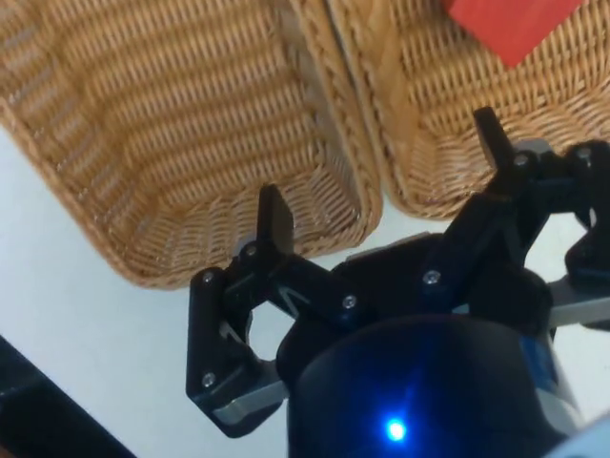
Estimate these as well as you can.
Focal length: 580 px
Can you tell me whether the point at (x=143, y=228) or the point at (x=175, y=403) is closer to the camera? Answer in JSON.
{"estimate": "point at (x=143, y=228)"}
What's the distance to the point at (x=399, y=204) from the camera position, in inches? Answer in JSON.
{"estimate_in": 14.5}
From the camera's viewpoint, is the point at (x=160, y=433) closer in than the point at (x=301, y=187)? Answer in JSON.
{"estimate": false}
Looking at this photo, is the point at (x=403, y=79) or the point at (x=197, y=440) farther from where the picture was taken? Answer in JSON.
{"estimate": "point at (x=197, y=440)"}
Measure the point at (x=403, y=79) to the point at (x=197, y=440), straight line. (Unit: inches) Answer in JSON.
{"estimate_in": 19.0}
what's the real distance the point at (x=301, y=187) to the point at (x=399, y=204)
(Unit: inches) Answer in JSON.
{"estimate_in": 3.3}
